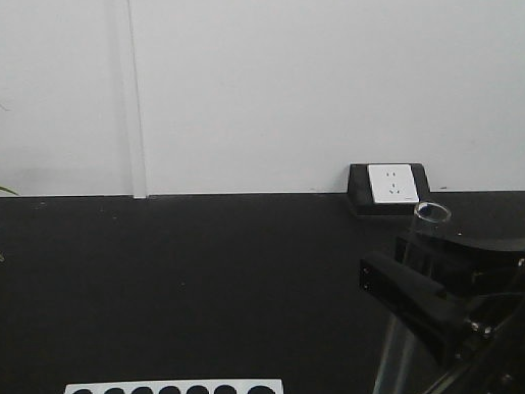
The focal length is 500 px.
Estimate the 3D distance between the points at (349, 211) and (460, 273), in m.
0.726
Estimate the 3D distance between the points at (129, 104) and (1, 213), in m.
0.348
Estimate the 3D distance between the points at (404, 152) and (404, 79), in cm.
15.4
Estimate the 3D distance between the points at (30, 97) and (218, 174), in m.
0.398
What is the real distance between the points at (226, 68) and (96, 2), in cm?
26.1
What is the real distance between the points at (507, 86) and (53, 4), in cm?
86.2
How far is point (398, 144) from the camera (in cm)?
101.8
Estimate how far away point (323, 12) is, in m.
0.901
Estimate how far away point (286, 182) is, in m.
1.044
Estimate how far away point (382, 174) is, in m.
0.996
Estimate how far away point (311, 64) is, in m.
0.940
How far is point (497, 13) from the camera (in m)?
0.906
